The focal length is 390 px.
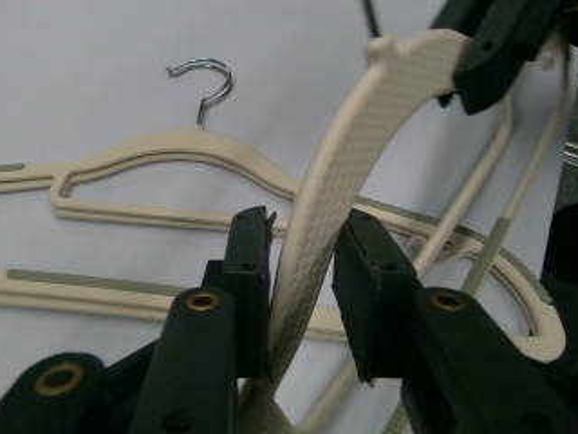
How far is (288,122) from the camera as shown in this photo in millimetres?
284

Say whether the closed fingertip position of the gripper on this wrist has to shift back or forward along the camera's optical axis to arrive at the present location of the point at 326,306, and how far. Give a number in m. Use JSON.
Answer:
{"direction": "forward", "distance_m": 0.096}

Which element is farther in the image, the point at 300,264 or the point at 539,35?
the point at 539,35

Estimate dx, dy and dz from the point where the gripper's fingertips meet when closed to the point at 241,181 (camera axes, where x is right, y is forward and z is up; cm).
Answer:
(-3.3, 13.7, 2.9)

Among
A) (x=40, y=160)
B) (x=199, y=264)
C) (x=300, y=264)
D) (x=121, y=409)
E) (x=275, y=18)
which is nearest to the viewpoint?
(x=121, y=409)

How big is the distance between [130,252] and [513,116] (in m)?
0.285

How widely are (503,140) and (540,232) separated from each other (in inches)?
2.91

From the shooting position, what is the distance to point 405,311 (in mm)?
78

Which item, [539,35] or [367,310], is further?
[539,35]

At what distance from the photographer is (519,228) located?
0.245m

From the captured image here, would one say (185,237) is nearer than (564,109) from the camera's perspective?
Yes

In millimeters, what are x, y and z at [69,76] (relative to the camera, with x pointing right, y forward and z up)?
(-173, 294, 111)

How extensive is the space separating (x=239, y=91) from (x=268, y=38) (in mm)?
73

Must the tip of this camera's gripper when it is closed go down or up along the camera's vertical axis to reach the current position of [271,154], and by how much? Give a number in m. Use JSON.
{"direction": "up", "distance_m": 0.049}

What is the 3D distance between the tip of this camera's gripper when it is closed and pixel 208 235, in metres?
0.124

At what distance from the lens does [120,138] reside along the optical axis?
0.865ft

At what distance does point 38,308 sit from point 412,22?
372mm

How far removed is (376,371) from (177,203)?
183mm

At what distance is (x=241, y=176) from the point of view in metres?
0.253

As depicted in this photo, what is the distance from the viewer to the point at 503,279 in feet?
0.738

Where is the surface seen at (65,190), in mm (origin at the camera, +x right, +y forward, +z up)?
(-140, 234, 16)

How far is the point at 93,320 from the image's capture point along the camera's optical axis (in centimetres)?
19.3

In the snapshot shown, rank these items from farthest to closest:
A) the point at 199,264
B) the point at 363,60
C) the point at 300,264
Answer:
1. the point at 363,60
2. the point at 199,264
3. the point at 300,264

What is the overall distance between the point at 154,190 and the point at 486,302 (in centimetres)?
20.2

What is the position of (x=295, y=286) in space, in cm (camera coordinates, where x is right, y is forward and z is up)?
(0.1, 8.9, -1.6)

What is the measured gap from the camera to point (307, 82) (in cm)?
31.0

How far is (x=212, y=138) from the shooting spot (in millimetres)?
260
